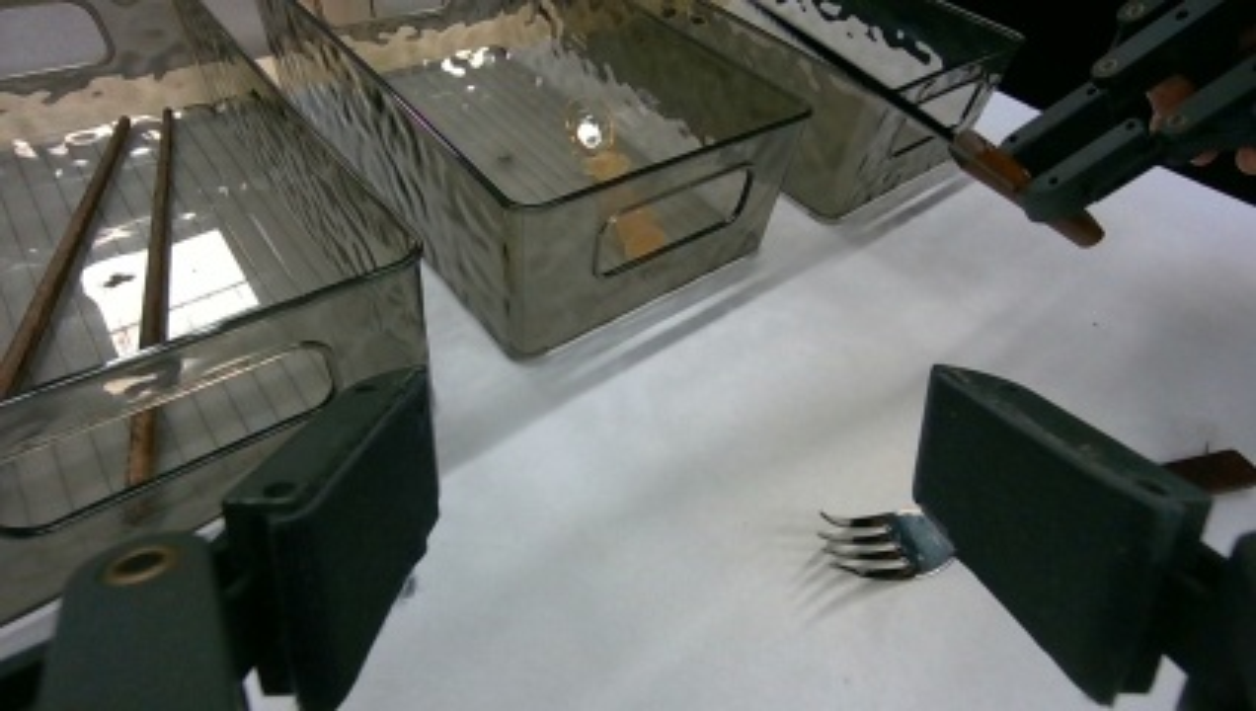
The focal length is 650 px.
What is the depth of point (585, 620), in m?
0.196
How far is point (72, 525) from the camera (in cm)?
16.6
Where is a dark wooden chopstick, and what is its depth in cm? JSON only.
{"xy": [19, 354], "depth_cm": 22.3}
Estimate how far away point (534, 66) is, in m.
0.424
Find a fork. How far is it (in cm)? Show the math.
Location: (887, 546)
Edges: (885, 513), (885, 579)
Size in pixels = 579 - 513 = 66 px
Actual size ≈ 2.3 cm
Depth = focal length × actual size / size in pixels = 650 × 2.3 / 66 = 22.7 cm
